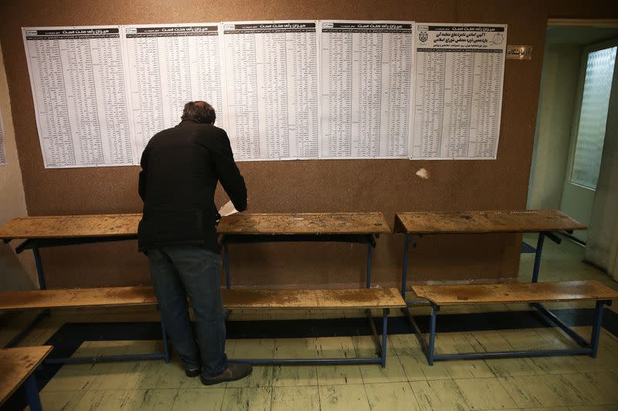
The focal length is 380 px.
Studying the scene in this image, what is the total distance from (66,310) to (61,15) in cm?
242

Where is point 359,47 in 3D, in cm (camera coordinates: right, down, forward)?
(41, -128, 306)

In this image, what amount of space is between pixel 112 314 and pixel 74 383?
881 mm

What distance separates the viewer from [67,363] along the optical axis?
100.0 inches

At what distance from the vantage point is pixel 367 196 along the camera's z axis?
3.35 metres

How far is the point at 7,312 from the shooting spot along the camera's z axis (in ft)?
10.4

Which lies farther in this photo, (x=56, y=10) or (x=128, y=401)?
(x=56, y=10)

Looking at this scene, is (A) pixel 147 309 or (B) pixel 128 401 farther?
(A) pixel 147 309

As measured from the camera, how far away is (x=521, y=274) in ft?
12.7

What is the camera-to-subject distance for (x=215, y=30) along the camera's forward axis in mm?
2986

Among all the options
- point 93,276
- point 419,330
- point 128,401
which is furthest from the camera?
point 93,276

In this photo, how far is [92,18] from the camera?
9.73 feet

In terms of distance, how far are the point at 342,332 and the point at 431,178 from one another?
154 centimetres

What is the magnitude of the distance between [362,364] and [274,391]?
62cm

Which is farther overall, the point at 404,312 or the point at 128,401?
the point at 404,312

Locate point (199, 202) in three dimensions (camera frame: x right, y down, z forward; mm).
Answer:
(-586, -17, 2029)

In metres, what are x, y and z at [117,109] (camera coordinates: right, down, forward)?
(-1.58, -0.79, 3.13)

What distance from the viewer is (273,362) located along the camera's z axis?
2494 mm

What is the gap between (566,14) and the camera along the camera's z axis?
3125mm

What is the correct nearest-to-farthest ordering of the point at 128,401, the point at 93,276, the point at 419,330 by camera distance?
the point at 128,401
the point at 419,330
the point at 93,276

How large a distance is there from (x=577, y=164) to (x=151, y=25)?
512cm

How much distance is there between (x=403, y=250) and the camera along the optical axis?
3482 millimetres

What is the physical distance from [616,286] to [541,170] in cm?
196
